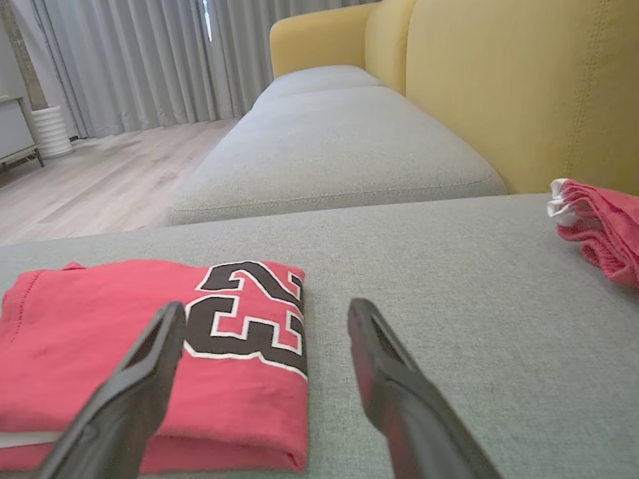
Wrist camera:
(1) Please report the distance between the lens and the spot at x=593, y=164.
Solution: The photo places the spot at x=593, y=164 at a depth of 56.5 centimetres.
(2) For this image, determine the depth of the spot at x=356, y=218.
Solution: The distance from the camera to the spot at x=356, y=218 is 42.3 centimetres.
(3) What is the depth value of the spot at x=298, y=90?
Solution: From the lens, the spot at x=298, y=90 is about 167.1 centimetres away.
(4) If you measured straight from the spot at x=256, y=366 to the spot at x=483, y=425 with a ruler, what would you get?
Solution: Taking depth into account, the spot at x=256, y=366 and the spot at x=483, y=425 are 11.0 centimetres apart.
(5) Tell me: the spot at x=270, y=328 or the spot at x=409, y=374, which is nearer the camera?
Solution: When the spot at x=270, y=328 and the spot at x=409, y=374 are compared by distance to the camera, the closer is the spot at x=409, y=374.
